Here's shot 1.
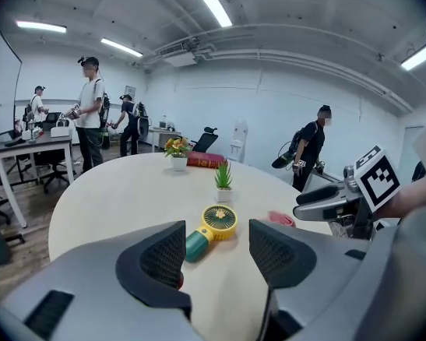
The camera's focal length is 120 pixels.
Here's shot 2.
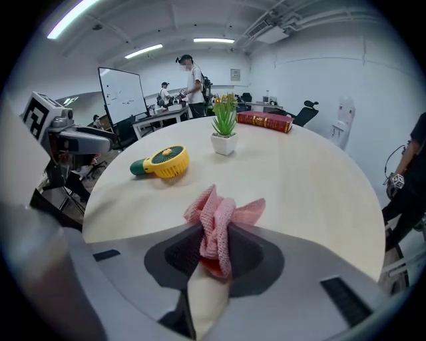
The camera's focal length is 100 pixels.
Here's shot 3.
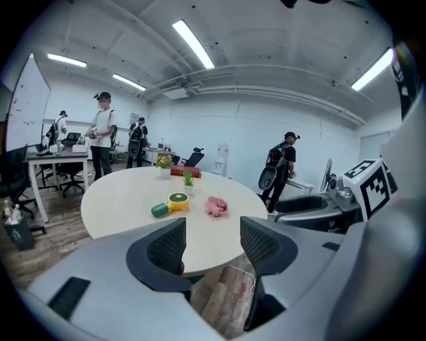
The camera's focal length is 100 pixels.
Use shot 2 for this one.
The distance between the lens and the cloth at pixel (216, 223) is 0.09 m.
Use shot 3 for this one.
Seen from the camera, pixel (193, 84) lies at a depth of 2.65 m.
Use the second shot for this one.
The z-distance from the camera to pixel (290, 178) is 0.17 m.
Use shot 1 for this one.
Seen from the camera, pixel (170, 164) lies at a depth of 0.63 m.
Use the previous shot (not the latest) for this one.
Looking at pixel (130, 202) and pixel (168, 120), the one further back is pixel (168, 120).
